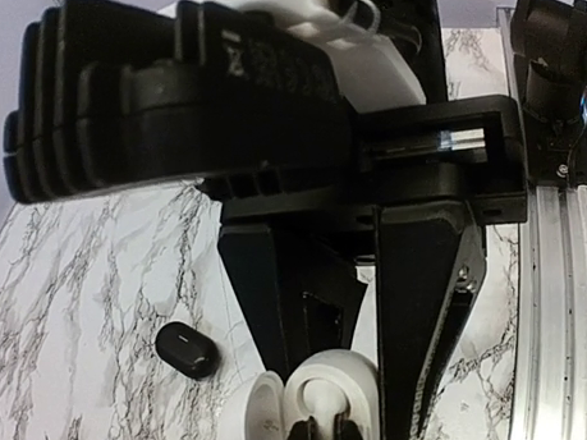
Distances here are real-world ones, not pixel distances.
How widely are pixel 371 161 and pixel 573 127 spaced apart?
36.0cm

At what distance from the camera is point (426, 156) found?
105 mm

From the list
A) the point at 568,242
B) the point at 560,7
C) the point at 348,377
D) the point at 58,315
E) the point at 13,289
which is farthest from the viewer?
the point at 13,289

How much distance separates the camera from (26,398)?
40.2 centimetres

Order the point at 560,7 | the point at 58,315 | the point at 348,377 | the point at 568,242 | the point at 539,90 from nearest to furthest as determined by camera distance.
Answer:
the point at 348,377 < the point at 560,7 < the point at 568,242 < the point at 539,90 < the point at 58,315

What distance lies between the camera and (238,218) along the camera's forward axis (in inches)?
4.74

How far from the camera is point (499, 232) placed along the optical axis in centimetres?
34.4

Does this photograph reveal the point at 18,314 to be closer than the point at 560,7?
No

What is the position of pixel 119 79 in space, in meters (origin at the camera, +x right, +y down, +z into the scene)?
(-0.018, -0.014, 0.041)

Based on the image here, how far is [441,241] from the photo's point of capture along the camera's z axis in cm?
9.4

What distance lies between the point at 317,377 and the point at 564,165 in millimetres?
357

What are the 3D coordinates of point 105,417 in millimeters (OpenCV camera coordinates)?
(-184, 190, 363)

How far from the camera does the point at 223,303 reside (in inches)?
15.46

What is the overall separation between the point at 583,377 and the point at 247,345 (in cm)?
27.8

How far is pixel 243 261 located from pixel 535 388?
271mm

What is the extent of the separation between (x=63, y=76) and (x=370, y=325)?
333 millimetres

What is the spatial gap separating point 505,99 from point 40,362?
1.686ft

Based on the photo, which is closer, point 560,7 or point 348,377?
point 348,377

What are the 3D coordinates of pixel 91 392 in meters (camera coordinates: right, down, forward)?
(-0.206, 0.173, 0.382)

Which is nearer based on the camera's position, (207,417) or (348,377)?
(348,377)

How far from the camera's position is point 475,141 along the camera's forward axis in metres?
0.10

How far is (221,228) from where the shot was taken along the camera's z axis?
125mm

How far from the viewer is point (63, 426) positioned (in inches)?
14.58
